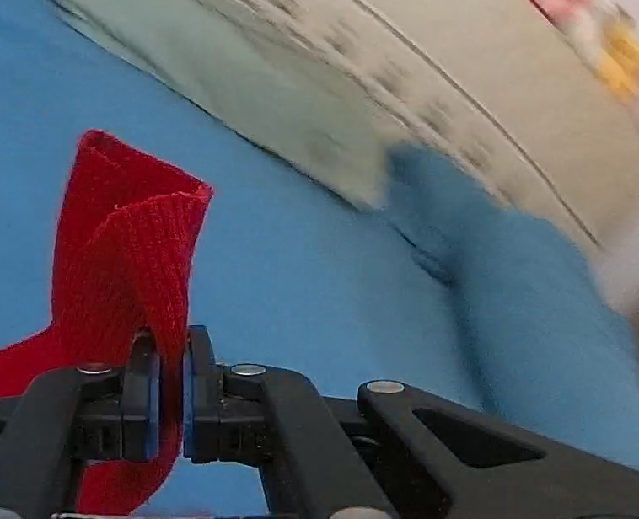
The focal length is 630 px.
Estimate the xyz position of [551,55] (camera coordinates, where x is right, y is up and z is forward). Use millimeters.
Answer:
(620, 501, 1494)

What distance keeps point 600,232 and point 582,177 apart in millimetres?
194

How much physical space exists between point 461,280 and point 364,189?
24.7 cm

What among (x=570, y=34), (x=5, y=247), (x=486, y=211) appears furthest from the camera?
(x=570, y=34)

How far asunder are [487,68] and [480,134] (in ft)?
0.542

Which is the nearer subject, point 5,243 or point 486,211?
point 5,243

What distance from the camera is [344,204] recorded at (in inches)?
45.14

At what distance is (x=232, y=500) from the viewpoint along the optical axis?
447 millimetres

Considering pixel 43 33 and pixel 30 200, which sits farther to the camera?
pixel 43 33

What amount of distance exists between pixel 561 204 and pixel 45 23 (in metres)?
1.393

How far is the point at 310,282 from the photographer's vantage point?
0.812 metres

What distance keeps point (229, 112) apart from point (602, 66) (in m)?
1.137

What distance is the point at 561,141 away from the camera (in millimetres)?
1592

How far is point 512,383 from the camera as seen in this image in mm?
885

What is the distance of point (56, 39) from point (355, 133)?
561 millimetres

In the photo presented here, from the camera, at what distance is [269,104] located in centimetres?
103.0

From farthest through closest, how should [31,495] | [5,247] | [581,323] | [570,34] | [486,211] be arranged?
[570,34] → [486,211] → [581,323] → [5,247] → [31,495]

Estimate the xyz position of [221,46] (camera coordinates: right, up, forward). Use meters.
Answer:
(-0.156, 0.352, 0.996)

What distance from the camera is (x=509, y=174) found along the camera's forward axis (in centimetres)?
160.1

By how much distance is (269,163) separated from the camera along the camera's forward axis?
1024 mm

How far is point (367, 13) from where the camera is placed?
1.356 metres

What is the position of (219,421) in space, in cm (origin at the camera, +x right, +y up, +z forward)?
(-1.5, -2.6, 9.9)

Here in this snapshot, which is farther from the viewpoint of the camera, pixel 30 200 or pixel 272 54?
pixel 272 54
